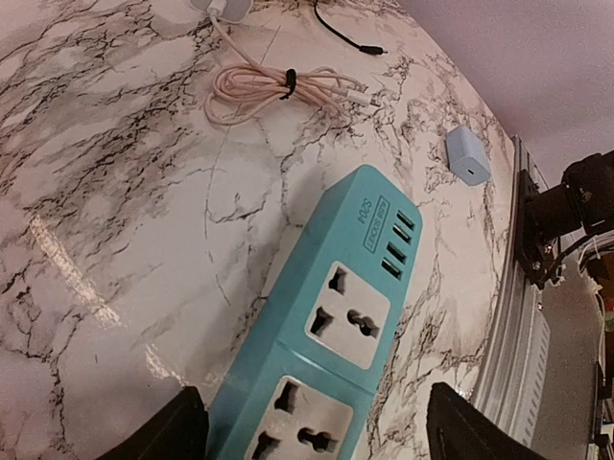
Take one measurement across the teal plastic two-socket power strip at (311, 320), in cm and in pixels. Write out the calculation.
Real span: about 5.5 cm
Edges: (265, 302), (389, 353)
Span in pixels = sqrt((389 - 265)^2 + (353 - 302)^2) = 134 px
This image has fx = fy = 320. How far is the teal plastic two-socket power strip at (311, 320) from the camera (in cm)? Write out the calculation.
Depth = focal length * real span / span in pixels = 320 * 5.5 / 134 = 13.1 cm
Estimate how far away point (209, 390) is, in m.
0.11
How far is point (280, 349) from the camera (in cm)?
10.3
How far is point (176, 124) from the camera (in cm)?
14.3
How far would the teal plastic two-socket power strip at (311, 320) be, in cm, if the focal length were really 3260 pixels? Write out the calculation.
Depth = focal length * real span / span in pixels = 3260 * 5.5 / 134 = 133.8 cm
